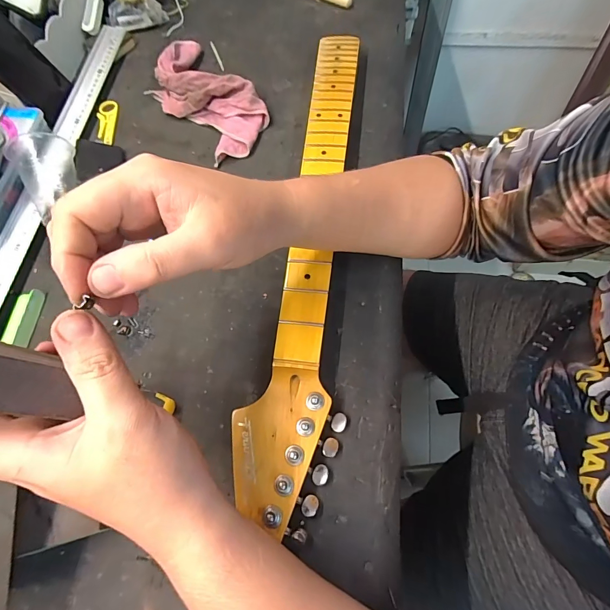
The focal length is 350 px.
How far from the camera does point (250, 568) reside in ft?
0.668

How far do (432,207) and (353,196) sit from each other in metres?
0.088

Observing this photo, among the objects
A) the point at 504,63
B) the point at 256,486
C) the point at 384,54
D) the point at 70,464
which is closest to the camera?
the point at 70,464

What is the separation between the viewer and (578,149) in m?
0.264

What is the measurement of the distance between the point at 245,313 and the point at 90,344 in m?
0.196

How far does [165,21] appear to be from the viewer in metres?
0.558

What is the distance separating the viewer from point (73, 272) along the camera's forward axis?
0.601 feet

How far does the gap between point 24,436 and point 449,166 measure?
1.300 ft

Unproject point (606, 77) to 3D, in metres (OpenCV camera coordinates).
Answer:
(0.699, -0.527, 0.818)

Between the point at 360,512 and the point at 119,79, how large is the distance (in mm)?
637

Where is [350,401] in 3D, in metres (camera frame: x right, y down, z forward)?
(0.043, 0.092, 0.335)

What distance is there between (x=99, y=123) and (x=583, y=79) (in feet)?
3.483

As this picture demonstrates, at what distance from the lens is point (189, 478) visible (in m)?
0.203

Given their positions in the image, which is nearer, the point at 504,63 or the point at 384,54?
the point at 384,54

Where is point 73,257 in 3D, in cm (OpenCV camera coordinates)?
(-12.0, -2.5, 18.3)

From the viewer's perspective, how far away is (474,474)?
0.515m

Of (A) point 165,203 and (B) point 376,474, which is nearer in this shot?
(A) point 165,203

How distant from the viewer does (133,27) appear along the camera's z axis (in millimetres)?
557

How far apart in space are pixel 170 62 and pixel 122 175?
0.414 m

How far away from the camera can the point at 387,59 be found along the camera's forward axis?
1.717 ft

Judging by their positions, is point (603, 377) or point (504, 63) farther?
point (504, 63)

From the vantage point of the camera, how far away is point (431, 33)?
2.824ft

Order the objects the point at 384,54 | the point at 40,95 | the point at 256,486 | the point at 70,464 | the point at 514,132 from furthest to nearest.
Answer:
the point at 384,54 → the point at 40,95 → the point at 514,132 → the point at 256,486 → the point at 70,464
